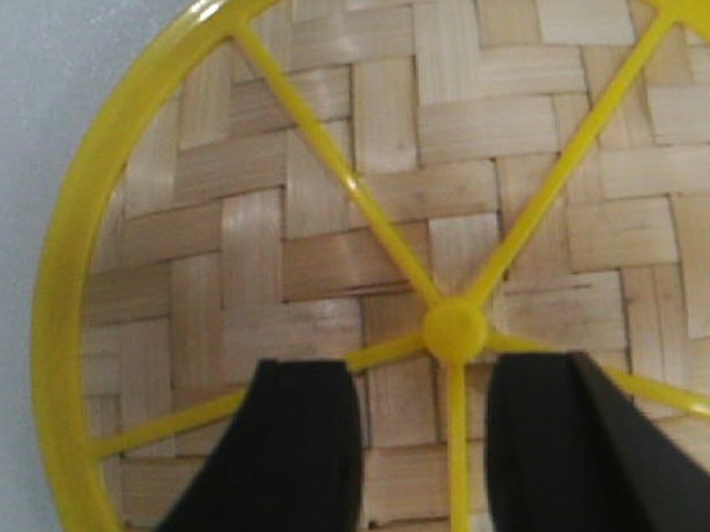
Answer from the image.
**What is the distance between the camera and pixel (58,527)?**
About 23.6 centimetres

**what is distance of pixel (24,409) to the camera**
About 23.9 centimetres

**Is pixel (426,441) more in the foreground than pixel (9,381)?**
Yep

**Please estimate how far pixel (9,381) lies from pixel (201,352).**
About 6.9 centimetres

**From where this photo was taken, how far away is pixel (201,352)?**
About 20.4 centimetres

**In this picture, how far from the camera is pixel (190,293)?**
About 20.6 centimetres

**camera to pixel (704,177) distance pls**
About 19.4 centimetres

